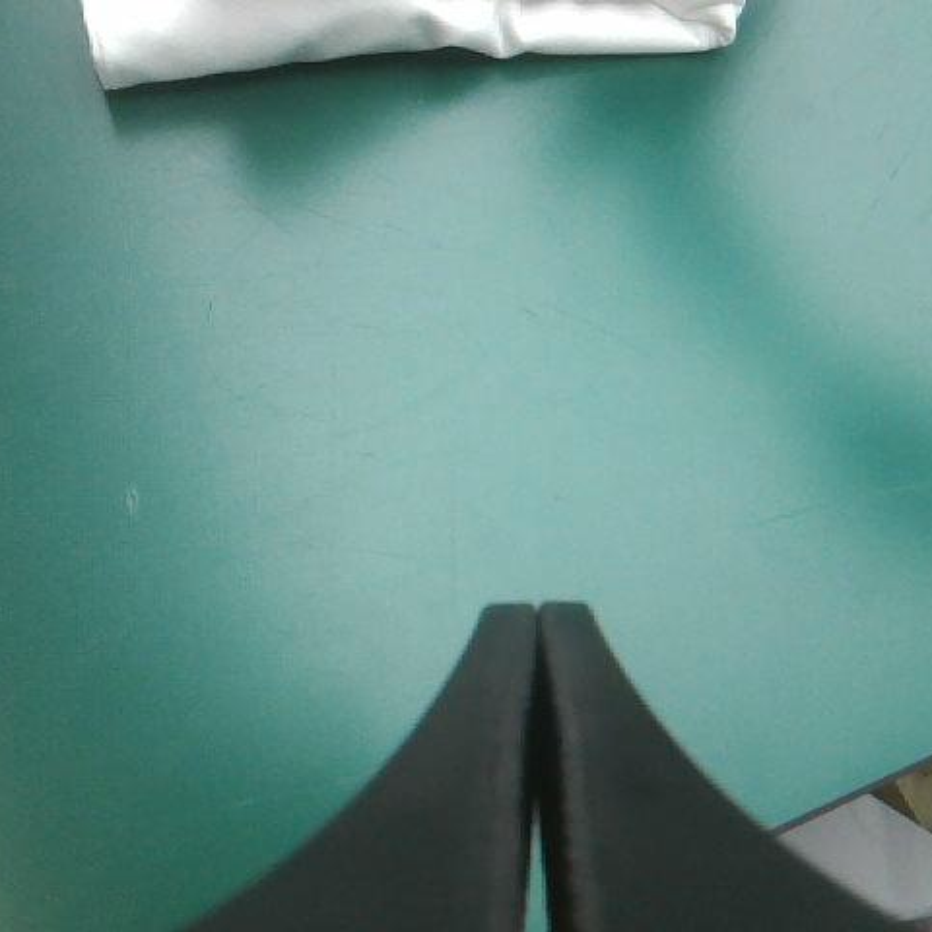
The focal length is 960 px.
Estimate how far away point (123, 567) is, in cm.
30.3
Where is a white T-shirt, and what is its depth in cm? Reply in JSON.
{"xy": [146, 39], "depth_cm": 34.2}
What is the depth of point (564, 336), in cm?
35.9
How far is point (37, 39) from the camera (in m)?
0.350
